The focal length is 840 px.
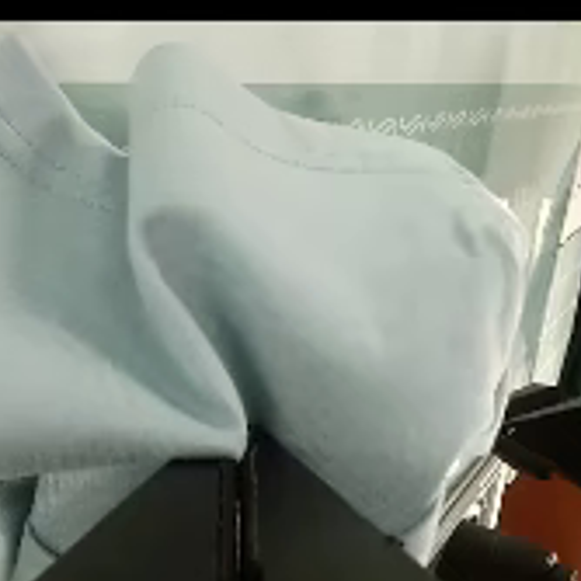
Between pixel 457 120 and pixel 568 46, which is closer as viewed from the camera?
pixel 457 120

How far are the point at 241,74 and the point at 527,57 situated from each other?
1.133 feet

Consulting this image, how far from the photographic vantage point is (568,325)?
3.343 ft

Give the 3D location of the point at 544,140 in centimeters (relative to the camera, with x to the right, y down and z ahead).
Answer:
(19.5, -11.5, 65.9)

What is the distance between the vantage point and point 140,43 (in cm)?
22.3

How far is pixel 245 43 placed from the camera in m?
0.267

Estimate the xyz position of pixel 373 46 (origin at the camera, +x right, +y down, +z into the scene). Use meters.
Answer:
(0.034, -0.100, 0.350)

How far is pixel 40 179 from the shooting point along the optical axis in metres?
0.175

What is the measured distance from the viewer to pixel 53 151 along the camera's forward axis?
0.179 meters

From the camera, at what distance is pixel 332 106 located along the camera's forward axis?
32.9 cm

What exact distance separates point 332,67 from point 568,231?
59.4cm

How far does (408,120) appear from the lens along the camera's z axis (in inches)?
15.80

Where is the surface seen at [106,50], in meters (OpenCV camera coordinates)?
(-0.047, -0.061, 0.212)

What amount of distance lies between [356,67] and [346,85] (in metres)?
0.010

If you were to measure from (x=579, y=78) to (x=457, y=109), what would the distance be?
30.5cm

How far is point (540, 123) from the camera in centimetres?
63.7

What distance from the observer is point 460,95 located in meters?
0.461

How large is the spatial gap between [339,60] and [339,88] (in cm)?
1.1

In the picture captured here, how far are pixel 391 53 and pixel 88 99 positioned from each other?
19.1cm
